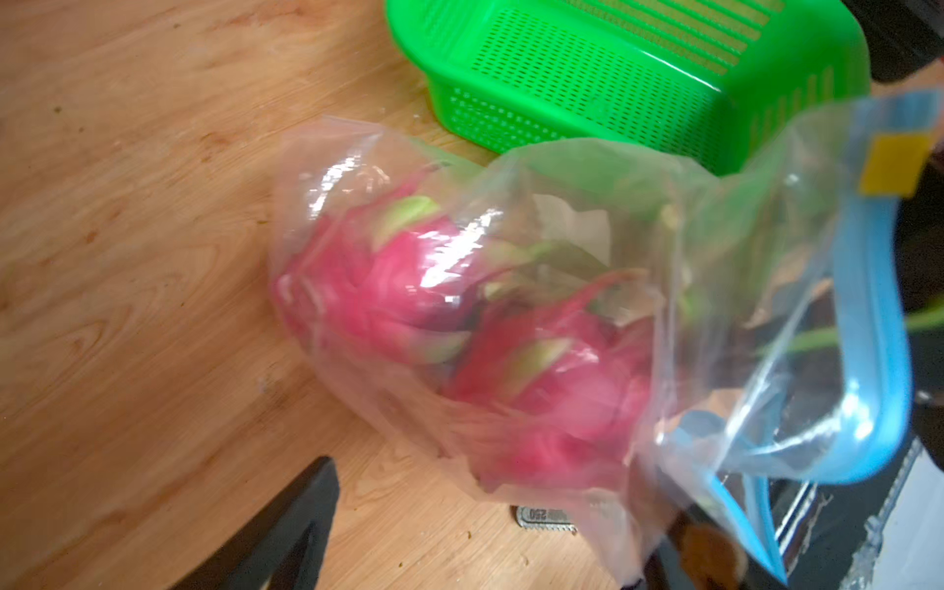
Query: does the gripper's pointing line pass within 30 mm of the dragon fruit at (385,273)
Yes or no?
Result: no
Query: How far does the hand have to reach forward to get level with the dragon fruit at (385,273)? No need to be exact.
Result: Roughly 0.08 m ahead of the tips.
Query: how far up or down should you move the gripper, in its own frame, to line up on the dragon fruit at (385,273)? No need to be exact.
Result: You'd move 0.02 m up.
